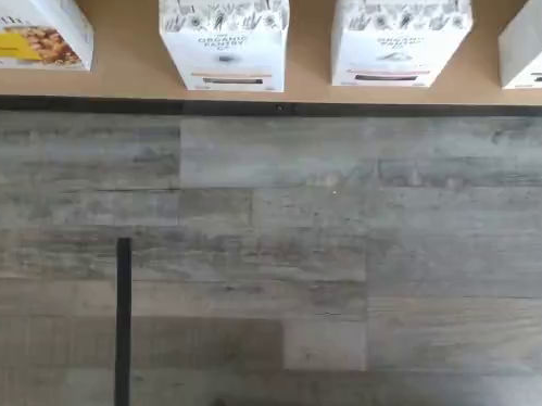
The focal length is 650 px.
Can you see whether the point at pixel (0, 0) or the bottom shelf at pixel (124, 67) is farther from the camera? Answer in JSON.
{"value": "bottom shelf"}
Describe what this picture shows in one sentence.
Several mostly white printed boxes stand along the edge of a tan shelf, above a grey wood-plank floor with a narrow black bar at the lower left.
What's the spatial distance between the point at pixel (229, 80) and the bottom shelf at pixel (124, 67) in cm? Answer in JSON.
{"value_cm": 14.4}
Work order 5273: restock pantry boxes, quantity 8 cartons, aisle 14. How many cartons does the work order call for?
8 cartons
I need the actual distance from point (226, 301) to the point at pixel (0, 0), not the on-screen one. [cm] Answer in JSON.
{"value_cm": 43.4}
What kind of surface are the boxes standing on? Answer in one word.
Shelf
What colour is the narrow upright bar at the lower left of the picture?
Black
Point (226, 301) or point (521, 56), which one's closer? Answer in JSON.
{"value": "point (521, 56)"}
